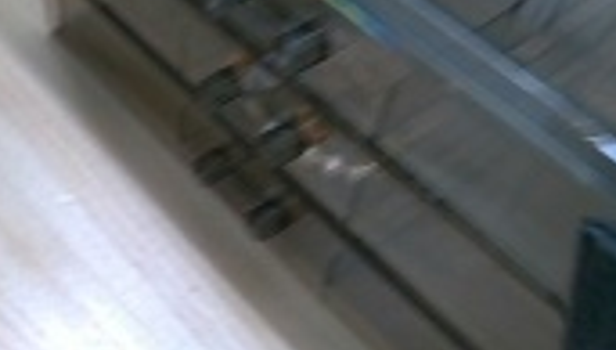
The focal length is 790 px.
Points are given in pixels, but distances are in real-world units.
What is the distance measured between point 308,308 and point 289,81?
0.252 feet

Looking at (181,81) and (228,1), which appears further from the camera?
(181,81)

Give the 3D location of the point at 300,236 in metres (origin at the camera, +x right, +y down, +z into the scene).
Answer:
(-0.003, 0.018, 0.235)

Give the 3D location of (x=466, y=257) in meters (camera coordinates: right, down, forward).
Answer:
(0.035, 0.019, 0.184)

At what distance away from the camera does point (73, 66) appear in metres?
0.291

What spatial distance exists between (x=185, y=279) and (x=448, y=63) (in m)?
0.117

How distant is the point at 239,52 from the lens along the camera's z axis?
8.33 inches

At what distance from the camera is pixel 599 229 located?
9.8 centimetres

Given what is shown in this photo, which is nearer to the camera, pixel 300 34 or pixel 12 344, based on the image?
pixel 300 34

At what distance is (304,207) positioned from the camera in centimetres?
22.4

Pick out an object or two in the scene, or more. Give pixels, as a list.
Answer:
- box [516,9]

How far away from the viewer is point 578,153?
5.96 inches

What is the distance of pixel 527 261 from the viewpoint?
6.69 inches

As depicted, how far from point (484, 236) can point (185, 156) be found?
0.121 m

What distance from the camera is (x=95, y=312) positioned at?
9.07 inches

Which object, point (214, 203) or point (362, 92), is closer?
point (362, 92)

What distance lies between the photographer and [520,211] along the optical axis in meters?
0.164
